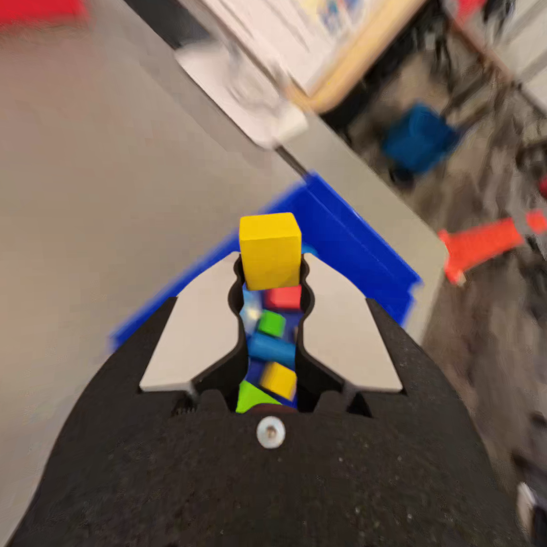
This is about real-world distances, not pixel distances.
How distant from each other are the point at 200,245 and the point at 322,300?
0.850 feet

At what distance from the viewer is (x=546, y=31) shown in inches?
116.93

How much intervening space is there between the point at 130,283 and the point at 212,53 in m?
0.482

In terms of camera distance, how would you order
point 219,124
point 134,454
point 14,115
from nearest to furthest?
point 134,454, point 14,115, point 219,124

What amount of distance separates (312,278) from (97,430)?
0.279ft

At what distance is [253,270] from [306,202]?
0.801 ft

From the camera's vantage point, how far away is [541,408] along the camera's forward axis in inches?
61.35

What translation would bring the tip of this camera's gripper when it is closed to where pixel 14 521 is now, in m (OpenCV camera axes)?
(-0.206, 0.208, 0.040)

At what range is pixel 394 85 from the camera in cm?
233.6

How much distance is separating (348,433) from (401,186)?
2130 mm

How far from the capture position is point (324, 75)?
29.1cm

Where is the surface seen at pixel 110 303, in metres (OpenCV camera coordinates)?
(-0.181, 0.034, 0.255)

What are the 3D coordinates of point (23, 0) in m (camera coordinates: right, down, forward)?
(-0.334, -0.365, 0.306)

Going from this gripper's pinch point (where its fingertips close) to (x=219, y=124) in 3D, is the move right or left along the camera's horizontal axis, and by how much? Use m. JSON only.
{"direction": "left", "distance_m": 0.094}

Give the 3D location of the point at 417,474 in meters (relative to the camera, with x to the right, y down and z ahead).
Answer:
(0.027, 0.038, 0.044)

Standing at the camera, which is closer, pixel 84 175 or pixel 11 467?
pixel 11 467

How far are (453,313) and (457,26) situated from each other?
168.4cm

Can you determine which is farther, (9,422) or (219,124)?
(219,124)

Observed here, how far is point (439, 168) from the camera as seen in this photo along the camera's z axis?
2.119 metres

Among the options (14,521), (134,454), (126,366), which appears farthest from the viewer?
(14,521)

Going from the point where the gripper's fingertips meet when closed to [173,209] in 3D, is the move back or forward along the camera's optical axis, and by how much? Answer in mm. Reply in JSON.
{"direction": "forward", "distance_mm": 175}

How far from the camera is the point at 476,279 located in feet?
5.746

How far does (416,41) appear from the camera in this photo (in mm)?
1050

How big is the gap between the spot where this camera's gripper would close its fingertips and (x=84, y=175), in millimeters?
300

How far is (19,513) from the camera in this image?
18.5 centimetres

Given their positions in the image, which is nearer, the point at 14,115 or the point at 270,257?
the point at 270,257

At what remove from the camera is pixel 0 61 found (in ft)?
0.970
